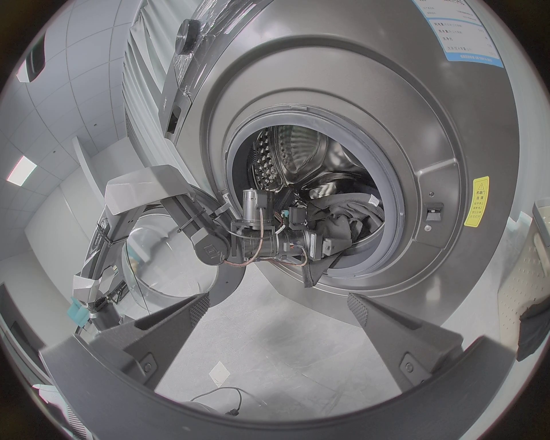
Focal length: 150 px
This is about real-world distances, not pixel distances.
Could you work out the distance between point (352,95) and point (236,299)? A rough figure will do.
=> 89 cm
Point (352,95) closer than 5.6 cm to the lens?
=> no
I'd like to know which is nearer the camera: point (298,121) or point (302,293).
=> point (298,121)
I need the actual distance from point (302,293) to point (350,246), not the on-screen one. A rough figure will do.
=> 27 cm
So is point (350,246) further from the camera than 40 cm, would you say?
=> no
